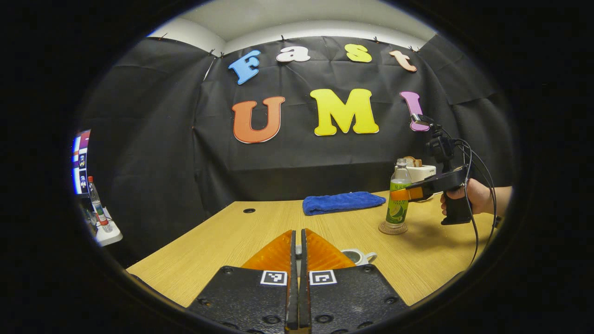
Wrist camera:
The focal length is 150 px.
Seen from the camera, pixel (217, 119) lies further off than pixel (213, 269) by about 51.6 centimeters.
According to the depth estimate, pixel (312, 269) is 7.7 centimeters from the camera.
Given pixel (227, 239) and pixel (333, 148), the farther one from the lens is pixel (333, 148).
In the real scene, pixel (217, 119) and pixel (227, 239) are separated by 70.9 centimeters, point to point.
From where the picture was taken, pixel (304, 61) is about 67.0 centimeters away.
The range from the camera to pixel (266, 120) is 71.0 centimeters.
